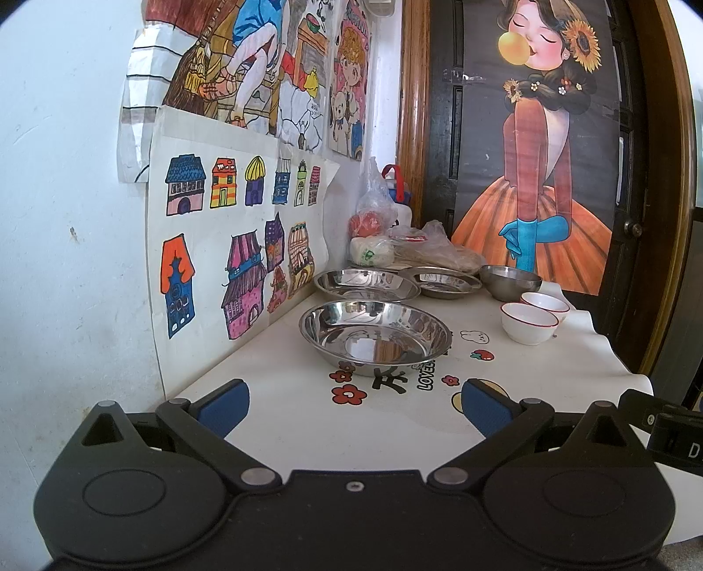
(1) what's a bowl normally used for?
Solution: it's normally used for holding or serving food.
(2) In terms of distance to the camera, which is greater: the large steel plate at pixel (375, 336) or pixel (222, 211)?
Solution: That's the large steel plate at pixel (375, 336).
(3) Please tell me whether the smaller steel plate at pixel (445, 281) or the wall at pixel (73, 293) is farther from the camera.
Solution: The smaller steel plate, it's more distant.
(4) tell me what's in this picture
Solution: a robot gripper faces a white surface with shiny metal dishes, bowls and plastic bags on it, with colorful drawings on the wall and a poster of a girl on a dark door behind.
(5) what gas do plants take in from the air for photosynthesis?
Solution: carbon dioxide
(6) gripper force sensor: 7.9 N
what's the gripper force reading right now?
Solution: the gripper force sensor reads 7.9 N.
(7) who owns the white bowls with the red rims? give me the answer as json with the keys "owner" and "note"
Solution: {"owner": null, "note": "can't tell who owns them from a photo"}
